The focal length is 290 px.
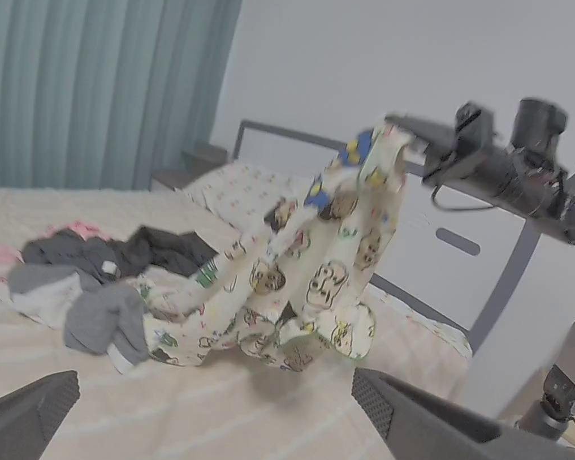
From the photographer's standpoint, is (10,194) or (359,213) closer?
(359,213)

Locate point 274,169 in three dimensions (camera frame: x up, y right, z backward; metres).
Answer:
(0.302, -0.060, -1.462)

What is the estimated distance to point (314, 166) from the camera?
1312 mm

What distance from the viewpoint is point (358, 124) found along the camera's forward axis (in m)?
1.187

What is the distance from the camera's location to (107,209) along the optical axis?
99.0 centimetres

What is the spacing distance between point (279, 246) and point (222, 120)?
165.1 cm

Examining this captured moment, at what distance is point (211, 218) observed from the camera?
1.209 meters

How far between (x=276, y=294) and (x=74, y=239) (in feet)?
1.784

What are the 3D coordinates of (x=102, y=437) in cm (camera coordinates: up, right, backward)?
(-28.6, -23.2, -28.9)

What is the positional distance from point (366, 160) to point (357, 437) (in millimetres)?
448

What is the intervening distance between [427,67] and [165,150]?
1.497 meters

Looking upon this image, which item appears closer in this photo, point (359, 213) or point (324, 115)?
point (359, 213)

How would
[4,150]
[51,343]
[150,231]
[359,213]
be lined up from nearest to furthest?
[359,213]
[51,343]
[150,231]
[4,150]

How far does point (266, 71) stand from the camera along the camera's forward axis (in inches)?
59.12

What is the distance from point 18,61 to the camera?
0.854 metres

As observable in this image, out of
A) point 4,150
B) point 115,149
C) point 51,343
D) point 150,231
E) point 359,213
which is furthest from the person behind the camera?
point 115,149

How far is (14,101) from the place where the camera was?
2.982ft

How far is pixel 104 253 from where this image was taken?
54.8 cm

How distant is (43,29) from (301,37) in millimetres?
1265

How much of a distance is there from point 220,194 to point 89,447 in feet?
3.719

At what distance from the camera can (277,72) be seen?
4.758 feet

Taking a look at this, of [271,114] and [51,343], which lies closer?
[51,343]

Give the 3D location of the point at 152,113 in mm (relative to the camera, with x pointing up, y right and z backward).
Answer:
(698, -768, -1525)
